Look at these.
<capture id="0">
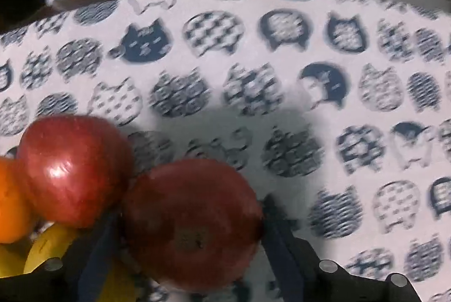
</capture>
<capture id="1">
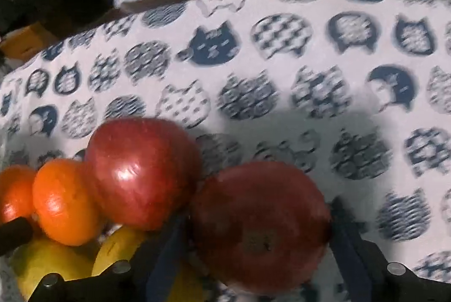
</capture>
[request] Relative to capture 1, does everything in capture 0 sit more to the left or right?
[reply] left
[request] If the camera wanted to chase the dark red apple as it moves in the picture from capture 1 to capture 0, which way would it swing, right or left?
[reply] left
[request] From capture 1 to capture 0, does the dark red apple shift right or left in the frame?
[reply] left
